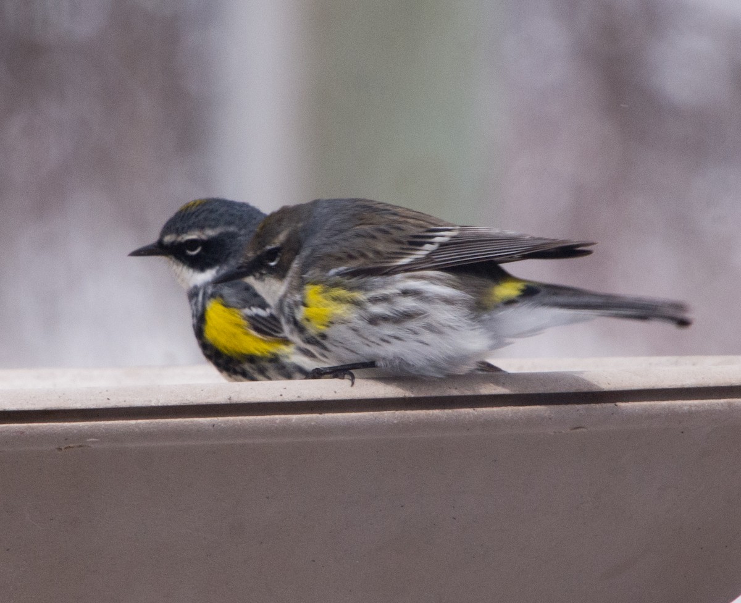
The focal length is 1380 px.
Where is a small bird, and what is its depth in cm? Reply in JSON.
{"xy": [412, 288], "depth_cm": 37.2}
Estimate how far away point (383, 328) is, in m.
0.368
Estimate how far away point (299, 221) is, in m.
0.418
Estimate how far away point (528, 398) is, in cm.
29.7
